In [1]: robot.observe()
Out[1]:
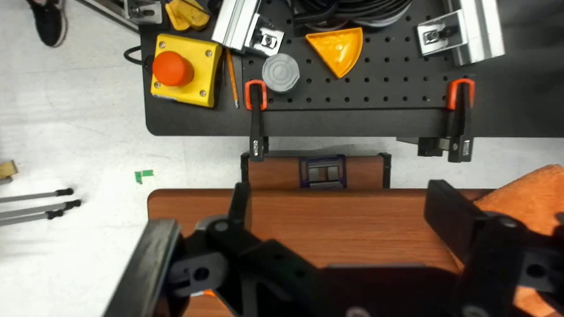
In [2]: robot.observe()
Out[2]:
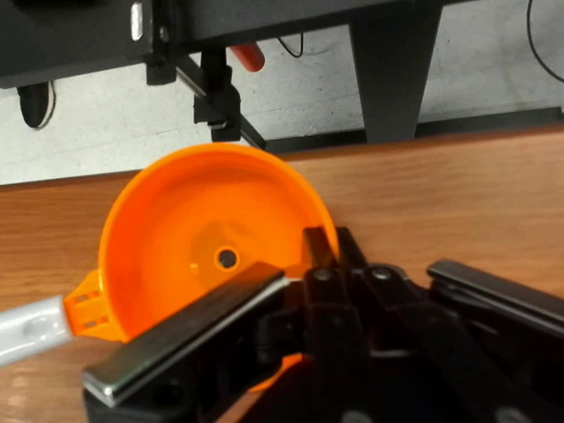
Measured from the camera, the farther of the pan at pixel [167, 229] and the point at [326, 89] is the point at [326, 89].
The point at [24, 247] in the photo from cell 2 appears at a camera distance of 9.4in.
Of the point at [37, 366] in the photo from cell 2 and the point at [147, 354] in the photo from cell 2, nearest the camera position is the point at [147, 354] in the photo from cell 2.
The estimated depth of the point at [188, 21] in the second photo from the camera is 10.0in.
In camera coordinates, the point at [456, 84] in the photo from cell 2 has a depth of 37.3in.
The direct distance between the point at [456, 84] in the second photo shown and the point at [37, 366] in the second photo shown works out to 37.3in.
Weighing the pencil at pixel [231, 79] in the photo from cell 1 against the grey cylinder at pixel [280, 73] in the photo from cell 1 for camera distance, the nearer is the grey cylinder.
